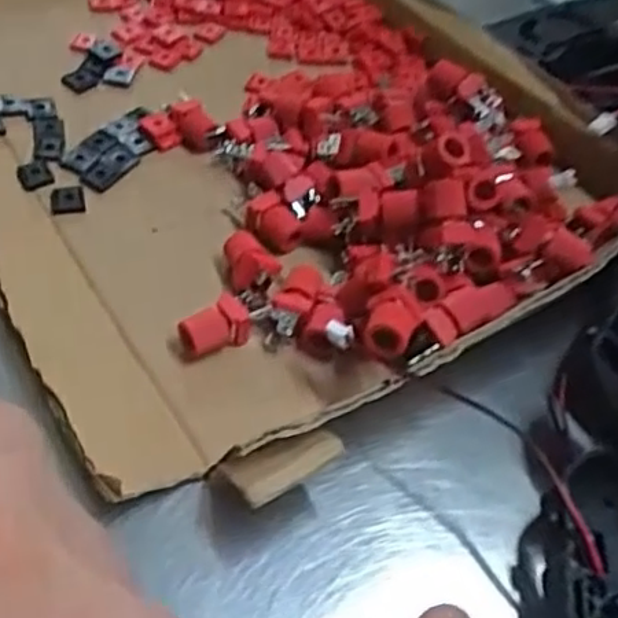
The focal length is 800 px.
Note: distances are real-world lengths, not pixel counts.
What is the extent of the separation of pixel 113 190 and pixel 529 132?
0.618ft

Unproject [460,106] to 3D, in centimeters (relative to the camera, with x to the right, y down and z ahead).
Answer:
(6.9, -9.4, 37.6)

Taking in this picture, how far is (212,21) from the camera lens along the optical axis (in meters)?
0.434

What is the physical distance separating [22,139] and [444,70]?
198mm

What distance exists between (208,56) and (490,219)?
0.190 metres

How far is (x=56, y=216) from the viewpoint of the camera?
32.3 centimetres

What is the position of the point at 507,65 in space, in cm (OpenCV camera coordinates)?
(9.5, -11.8, 39.7)

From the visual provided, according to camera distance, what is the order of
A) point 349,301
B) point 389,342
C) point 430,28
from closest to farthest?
point 389,342, point 349,301, point 430,28

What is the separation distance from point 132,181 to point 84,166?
0.022 meters

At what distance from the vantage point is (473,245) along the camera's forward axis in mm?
297

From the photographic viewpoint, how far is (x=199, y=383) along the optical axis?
11.22 inches

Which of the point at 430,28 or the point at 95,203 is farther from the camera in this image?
the point at 430,28

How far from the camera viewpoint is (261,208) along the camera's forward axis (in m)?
0.321

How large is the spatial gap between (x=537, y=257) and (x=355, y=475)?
10.5cm

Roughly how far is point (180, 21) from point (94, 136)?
114mm

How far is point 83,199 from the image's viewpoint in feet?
1.065

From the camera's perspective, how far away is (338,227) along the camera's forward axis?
31.4cm

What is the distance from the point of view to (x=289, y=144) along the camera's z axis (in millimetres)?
352

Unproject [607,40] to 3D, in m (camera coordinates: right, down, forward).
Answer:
(0.149, -0.136, 0.420)

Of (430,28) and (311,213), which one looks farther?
(430,28)

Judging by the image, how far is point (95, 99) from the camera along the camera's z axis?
379mm

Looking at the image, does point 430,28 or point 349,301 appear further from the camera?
point 430,28

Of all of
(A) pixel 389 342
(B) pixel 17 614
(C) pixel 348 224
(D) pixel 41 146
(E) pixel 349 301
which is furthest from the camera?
(D) pixel 41 146
